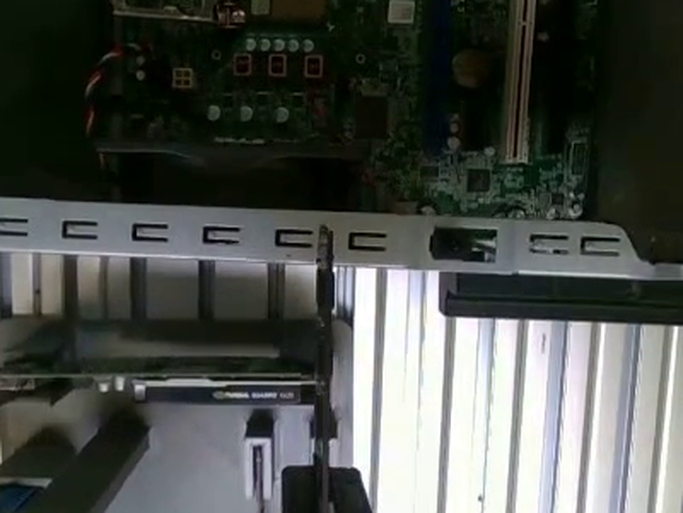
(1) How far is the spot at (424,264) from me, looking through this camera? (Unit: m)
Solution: About 0.207 m.
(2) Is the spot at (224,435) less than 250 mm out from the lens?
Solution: No.
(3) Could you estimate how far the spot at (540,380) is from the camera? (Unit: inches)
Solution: About 15.2 in.
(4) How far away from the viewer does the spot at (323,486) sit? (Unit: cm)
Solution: About 14.6 cm.
